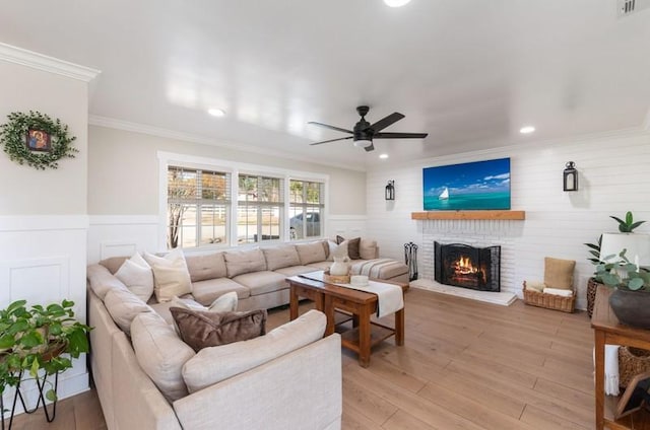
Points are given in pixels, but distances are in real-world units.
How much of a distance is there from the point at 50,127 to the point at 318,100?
2166mm

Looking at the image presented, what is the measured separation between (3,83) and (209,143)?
228 centimetres

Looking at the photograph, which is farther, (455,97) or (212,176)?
(212,176)

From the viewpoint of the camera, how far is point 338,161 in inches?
236

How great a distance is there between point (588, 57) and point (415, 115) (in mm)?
1479

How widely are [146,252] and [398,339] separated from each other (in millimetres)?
3107

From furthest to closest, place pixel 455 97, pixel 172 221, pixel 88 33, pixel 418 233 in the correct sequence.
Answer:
pixel 418 233, pixel 172 221, pixel 455 97, pixel 88 33

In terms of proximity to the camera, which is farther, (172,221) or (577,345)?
(172,221)

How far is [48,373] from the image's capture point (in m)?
1.84

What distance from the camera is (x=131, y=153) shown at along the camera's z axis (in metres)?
3.56

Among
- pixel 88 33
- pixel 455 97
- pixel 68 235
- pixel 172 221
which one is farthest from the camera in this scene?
pixel 172 221

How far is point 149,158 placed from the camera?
3.71 m

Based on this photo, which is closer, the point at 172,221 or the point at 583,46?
the point at 583,46

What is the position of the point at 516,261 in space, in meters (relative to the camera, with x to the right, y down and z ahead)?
(3.13, 0.76, 4.68)

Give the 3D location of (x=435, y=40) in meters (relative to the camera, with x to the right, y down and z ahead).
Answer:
(0.72, -1.14, 1.86)

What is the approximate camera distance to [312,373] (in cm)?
144

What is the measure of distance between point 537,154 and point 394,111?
292cm

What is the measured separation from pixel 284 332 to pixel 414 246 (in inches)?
191

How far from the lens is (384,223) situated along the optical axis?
6.48 metres

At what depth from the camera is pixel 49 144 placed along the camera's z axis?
7.06 feet

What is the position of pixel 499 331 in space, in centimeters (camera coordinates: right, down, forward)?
(205, 137, 337)

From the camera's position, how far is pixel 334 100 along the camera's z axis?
2822mm

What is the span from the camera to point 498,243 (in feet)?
16.0
